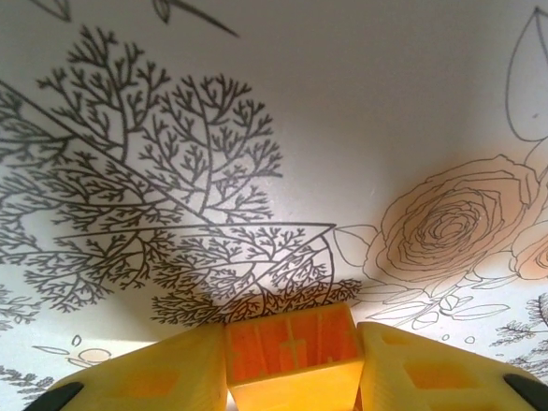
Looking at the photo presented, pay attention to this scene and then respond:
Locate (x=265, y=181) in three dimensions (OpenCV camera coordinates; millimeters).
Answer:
(-1, -4, 62)

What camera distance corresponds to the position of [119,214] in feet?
0.202

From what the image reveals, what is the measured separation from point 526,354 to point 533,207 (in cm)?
10.4

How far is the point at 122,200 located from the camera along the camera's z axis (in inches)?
2.35

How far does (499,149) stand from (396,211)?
22 mm

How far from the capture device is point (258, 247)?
2.88 inches

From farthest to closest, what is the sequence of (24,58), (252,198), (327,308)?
(327,308), (252,198), (24,58)

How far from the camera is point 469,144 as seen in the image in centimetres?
6.3

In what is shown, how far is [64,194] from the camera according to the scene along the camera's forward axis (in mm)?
57

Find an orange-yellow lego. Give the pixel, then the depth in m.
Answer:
[294,359], 0.084 m

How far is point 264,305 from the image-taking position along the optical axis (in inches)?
3.47

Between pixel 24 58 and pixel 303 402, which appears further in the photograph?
pixel 303 402

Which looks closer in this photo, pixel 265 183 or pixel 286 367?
pixel 265 183

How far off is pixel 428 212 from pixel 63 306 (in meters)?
0.078

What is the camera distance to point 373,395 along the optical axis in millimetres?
74

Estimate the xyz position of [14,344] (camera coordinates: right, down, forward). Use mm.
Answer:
(-58, 31, 82)

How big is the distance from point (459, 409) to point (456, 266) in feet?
0.134

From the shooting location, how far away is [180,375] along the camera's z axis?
67 millimetres
